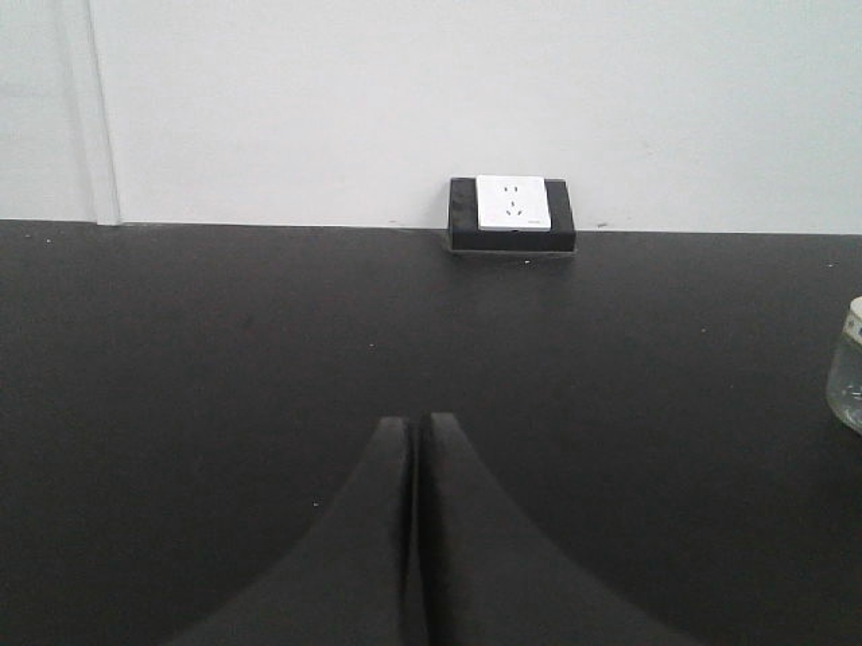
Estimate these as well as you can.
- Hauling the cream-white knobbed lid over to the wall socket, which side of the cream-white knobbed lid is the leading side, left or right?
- Left
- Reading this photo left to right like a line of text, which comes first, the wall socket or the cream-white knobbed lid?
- The wall socket
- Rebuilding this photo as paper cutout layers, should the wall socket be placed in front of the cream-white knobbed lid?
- No
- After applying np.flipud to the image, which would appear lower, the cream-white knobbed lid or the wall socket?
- The wall socket
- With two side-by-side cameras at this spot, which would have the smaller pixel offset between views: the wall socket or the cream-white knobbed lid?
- The wall socket
